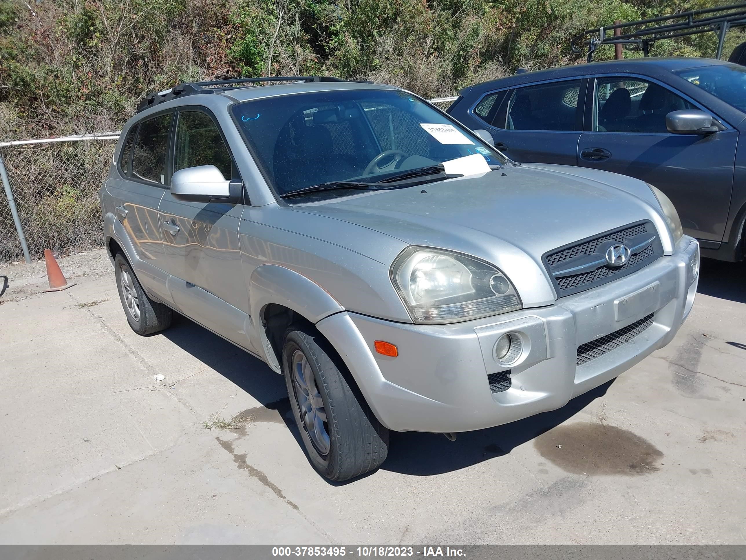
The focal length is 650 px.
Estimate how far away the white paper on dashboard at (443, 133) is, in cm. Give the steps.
Edge pixels: (420, 123), (473, 143)
True size ≈ 35.4 cm
Size in the image = sqrt((473 - 420)^2 + (143 - 123)^2) = 57 px
Depth = focal length * true size / size in the image = 650 * 35.4 / 57 = 403.7 cm
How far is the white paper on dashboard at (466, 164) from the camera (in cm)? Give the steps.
Edge pixels: (444, 171), (486, 162)
True size ≈ 25.1 cm
Size in the image = sqrt((486 - 444)^2 + (171 - 162)^2) = 43 px
Depth = focal length * true size / size in the image = 650 * 25.1 / 43 = 379.4 cm
